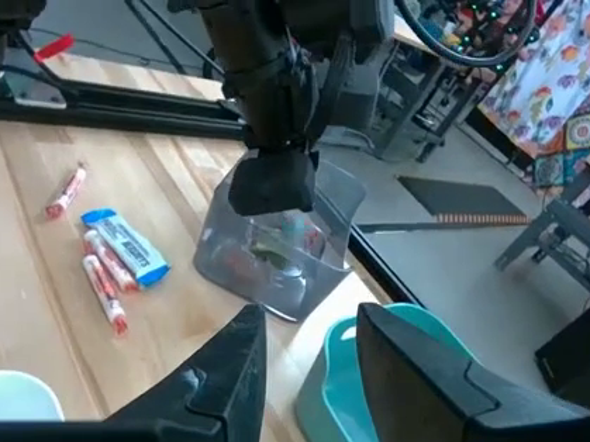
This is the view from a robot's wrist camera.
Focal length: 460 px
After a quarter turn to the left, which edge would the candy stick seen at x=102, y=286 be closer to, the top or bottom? bottom
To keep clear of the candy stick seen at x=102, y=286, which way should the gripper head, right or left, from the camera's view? right
